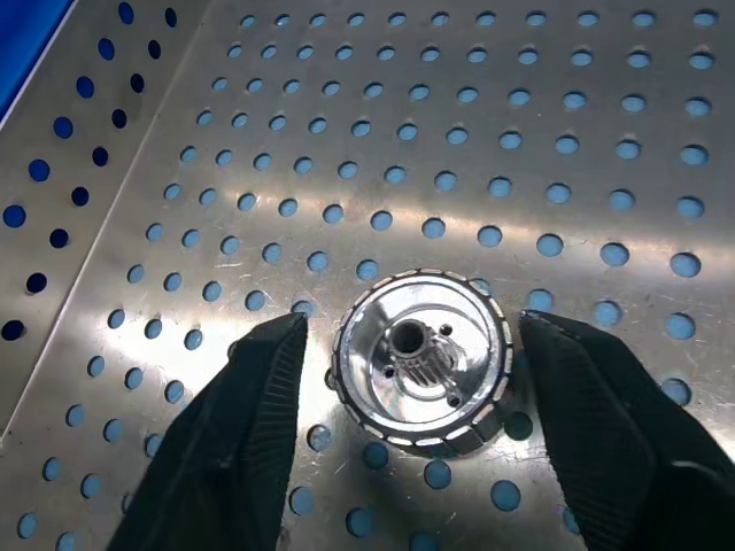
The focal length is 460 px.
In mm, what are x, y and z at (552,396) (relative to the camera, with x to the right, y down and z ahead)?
(39, 25, 92)

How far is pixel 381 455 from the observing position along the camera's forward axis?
0.380ft

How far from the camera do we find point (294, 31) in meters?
0.183

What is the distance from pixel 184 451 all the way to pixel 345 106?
13.2 cm

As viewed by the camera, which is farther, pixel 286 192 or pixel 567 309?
pixel 286 192

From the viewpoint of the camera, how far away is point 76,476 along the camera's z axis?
0.133 metres

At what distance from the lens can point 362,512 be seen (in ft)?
0.368

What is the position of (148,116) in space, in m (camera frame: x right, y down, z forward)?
(-0.081, -0.060, 0.172)

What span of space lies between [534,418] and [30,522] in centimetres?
14.5

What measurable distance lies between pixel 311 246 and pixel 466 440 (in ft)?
0.244

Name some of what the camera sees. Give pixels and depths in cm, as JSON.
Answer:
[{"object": "roller", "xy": [420, 370], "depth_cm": 9.9}]

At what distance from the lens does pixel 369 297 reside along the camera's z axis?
4.26 inches

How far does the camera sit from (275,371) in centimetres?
8.1

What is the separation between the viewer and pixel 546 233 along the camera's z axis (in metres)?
0.127

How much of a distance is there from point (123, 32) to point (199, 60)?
0.110ft

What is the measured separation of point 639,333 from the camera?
11.1cm

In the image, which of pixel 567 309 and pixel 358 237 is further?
pixel 358 237

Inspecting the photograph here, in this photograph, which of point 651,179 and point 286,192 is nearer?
point 651,179
